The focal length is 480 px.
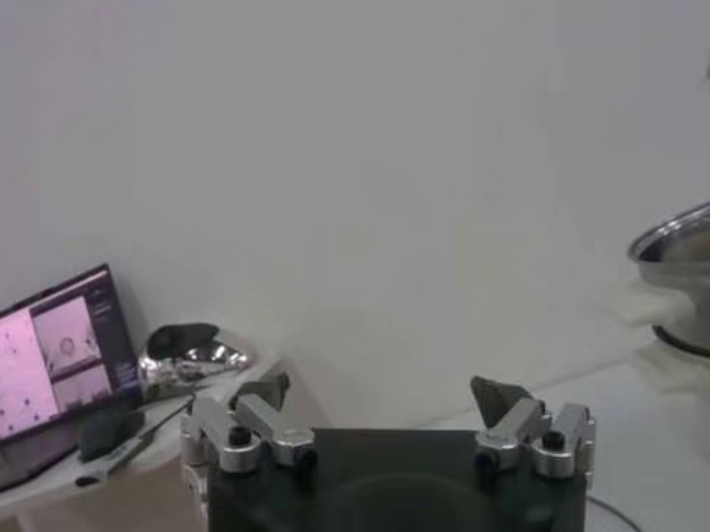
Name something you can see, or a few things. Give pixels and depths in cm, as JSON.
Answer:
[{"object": "laptop", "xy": [45, 362], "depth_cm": 90.6}]

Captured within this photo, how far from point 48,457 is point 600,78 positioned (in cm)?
93.1

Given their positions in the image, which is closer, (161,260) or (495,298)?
(495,298)

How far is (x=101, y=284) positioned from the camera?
2.848 ft

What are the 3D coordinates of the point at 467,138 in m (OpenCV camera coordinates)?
(0.170, -0.192, 0.711)

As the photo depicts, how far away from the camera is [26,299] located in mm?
921

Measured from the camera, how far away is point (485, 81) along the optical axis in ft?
2.276

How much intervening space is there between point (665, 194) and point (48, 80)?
103.8cm

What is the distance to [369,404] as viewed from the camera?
805mm

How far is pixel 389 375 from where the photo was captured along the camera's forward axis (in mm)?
790

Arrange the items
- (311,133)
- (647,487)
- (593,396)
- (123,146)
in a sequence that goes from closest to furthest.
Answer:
(647,487), (593,396), (311,133), (123,146)

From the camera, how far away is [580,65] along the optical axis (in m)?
0.660

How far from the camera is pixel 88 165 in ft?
2.843

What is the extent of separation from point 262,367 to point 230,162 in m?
0.344

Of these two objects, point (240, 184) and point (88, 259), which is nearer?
point (240, 184)

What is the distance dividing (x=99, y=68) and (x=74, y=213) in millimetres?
262

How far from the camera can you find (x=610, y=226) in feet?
2.243

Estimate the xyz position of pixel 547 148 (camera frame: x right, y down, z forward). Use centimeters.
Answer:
(28.1, -17.2, 68.8)
